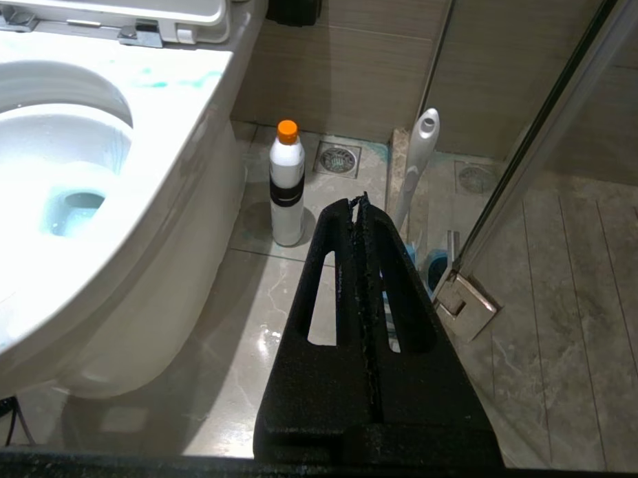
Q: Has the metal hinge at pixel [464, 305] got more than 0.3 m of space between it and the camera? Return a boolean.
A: True
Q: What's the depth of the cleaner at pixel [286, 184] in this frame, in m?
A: 0.742
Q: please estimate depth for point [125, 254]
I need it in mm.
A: 423
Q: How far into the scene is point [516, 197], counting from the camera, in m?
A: 0.382
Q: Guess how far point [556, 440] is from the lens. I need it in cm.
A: 70.2
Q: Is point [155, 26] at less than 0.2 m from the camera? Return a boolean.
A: False
